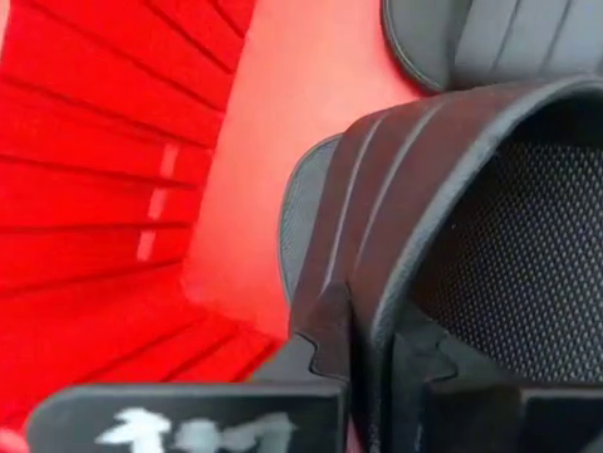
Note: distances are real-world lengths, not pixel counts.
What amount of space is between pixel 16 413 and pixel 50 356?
3.3cm

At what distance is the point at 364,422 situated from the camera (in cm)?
8.3

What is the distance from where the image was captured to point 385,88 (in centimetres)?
31.4

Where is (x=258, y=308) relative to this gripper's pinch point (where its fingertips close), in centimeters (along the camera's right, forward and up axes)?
(-4.9, 22.4, -4.8)

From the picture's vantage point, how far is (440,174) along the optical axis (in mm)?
84

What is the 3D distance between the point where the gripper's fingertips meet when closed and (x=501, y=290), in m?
0.064

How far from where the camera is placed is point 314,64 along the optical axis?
0.327 metres

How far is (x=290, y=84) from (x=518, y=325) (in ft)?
0.854

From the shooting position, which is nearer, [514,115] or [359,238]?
[514,115]

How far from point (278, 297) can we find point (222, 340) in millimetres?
56

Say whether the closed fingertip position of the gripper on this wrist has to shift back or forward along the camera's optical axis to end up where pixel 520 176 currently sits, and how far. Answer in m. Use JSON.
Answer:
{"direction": "forward", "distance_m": 0.029}

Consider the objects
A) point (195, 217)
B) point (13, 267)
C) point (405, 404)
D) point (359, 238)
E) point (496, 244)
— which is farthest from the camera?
point (195, 217)

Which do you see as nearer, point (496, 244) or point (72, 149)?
point (496, 244)

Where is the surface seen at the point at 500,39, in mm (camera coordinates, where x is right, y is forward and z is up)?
(128, 252, 119)

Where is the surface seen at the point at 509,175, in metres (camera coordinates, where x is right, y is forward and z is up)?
(0.073, 0.139, 0.018)

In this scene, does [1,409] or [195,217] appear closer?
[1,409]

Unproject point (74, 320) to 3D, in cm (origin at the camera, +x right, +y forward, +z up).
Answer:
(-12.8, 23.1, -5.3)

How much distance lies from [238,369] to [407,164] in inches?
8.27

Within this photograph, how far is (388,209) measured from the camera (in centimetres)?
9.8

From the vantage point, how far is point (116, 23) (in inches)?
8.28

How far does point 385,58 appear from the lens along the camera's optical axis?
1.027 feet

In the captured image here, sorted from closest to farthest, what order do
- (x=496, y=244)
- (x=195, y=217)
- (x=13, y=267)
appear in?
1. (x=496, y=244)
2. (x=13, y=267)
3. (x=195, y=217)

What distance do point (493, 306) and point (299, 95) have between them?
0.243 metres

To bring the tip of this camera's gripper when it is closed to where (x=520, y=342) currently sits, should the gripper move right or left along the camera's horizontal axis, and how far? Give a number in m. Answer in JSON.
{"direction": "right", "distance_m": 0.061}

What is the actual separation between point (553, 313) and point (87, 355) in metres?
0.224

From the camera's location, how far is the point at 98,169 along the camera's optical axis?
228 mm

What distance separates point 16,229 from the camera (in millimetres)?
192
